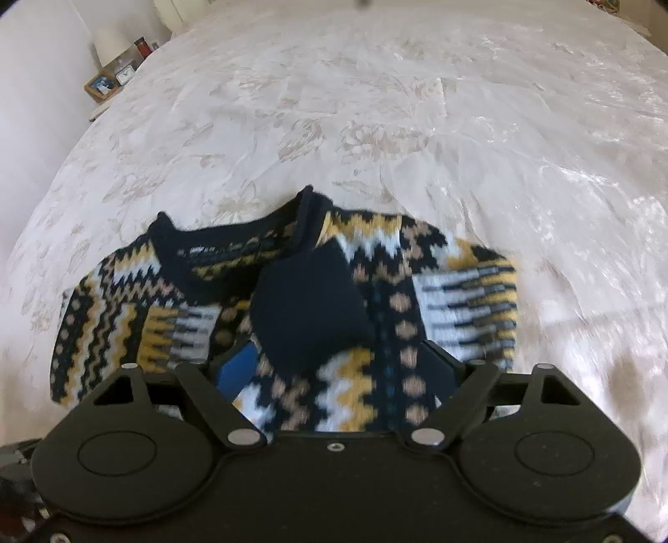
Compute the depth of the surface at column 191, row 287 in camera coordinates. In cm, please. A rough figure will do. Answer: 23 cm
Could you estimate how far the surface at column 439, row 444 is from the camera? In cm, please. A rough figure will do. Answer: 5 cm
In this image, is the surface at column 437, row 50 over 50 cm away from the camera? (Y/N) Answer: N
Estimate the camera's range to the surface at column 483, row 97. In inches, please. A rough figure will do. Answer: 10 in
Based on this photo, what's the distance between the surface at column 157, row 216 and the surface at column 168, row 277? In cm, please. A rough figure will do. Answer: 8 cm
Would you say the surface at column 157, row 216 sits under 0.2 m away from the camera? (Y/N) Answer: N
